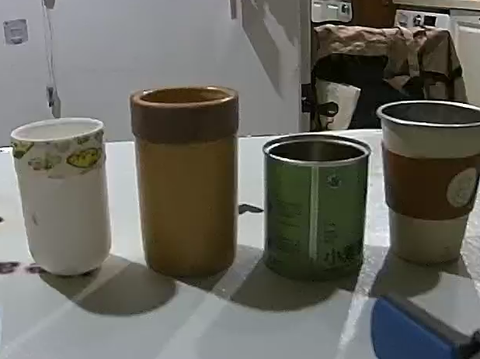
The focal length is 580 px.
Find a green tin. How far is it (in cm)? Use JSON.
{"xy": [315, 206], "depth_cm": 35.9}
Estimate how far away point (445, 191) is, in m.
0.356
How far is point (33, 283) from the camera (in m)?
0.386
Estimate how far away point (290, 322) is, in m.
0.325
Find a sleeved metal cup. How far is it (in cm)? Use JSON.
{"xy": [431, 179], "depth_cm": 35.6}
